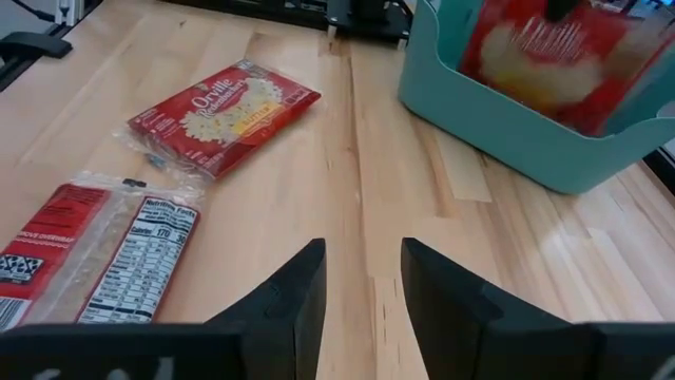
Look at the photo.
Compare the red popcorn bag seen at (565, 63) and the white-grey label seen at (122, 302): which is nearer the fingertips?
white-grey label
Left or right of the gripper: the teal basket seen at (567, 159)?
right
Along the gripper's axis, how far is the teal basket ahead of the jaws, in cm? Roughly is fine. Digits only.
22
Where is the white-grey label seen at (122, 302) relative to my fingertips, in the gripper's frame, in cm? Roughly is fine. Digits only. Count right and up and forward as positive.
[-14, -8, 7]
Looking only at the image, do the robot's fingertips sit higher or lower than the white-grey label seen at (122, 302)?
higher
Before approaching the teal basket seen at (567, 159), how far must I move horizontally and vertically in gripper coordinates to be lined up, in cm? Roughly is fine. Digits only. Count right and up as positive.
[21, -3]
